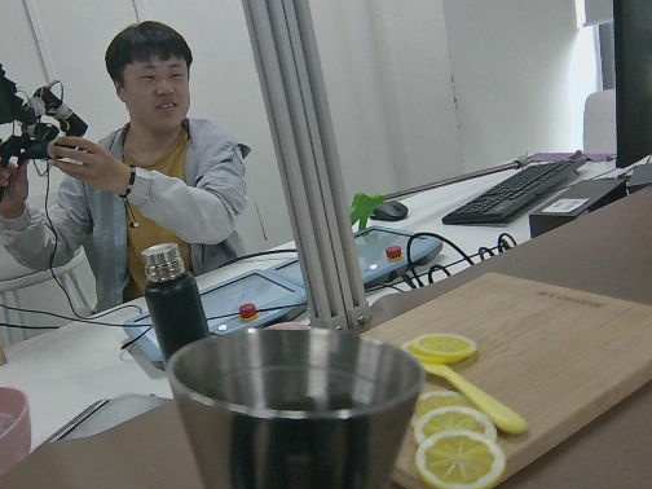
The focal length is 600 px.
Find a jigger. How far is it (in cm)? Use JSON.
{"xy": [296, 415], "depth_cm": 18.1}
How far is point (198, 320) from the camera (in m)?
0.779
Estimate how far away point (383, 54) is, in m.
2.625
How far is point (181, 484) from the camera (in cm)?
49.8
